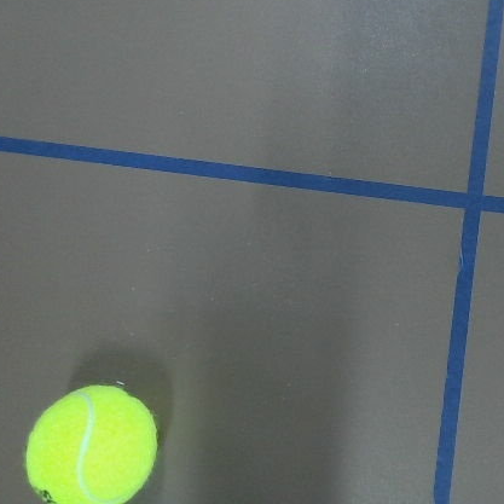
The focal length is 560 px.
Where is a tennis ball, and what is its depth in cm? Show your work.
Position in the image: (91, 455)
Opposite edges: (28, 444), (156, 444)
Apparent size = 156 - 28 = 128 px
Actual size ≈ 6.7 cm
Depth = focal length · actual size / apparent size = 560 · 6.7 / 128 = 29.3 cm
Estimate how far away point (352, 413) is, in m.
0.346
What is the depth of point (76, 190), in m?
0.371
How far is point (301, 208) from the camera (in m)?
0.362
